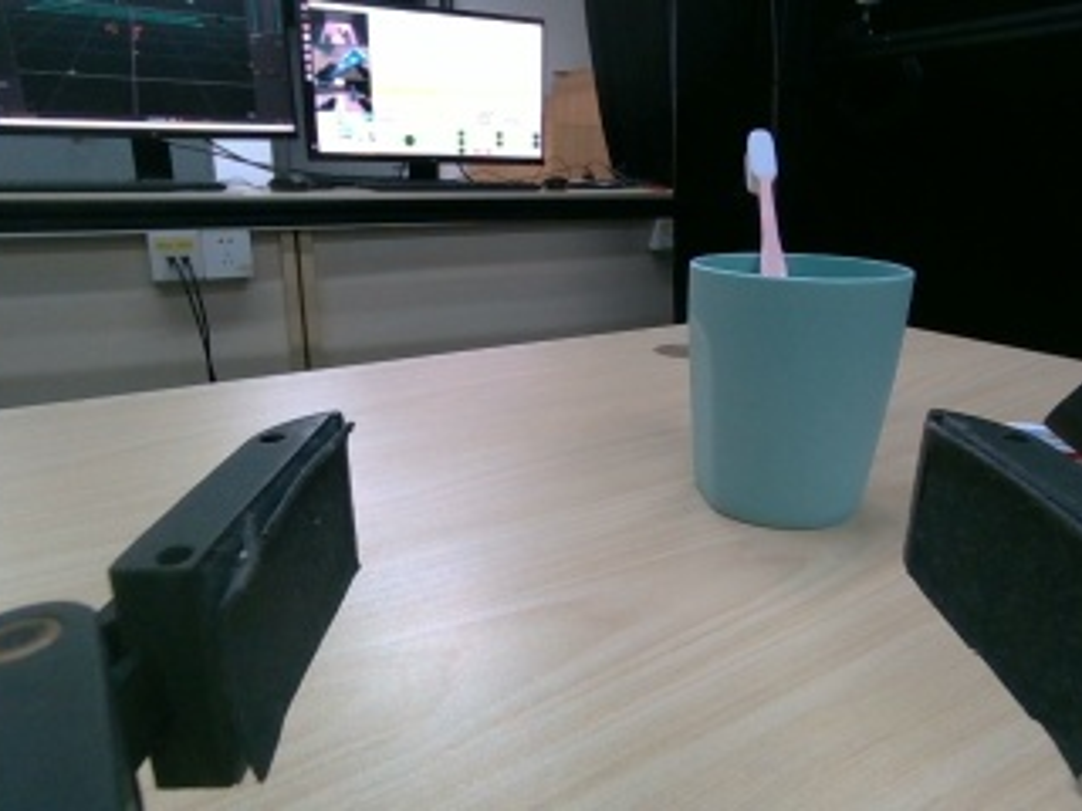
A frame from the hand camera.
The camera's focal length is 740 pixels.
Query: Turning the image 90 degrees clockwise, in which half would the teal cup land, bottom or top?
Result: Bottom
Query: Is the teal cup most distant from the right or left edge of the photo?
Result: Left
